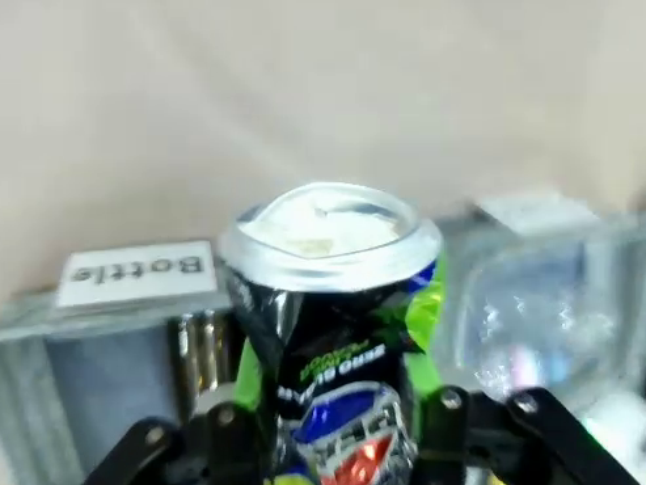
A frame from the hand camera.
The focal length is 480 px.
Depth-wise, of the spot at [113, 36] and the spot at [271, 348], the nearer is the spot at [271, 348].
In this image, the spot at [566, 125] is behind the dark can at [334, 368] by roughly 14.3 inches.
The camera's distance to the spot at [612, 400] comes out to 30.1 inches.
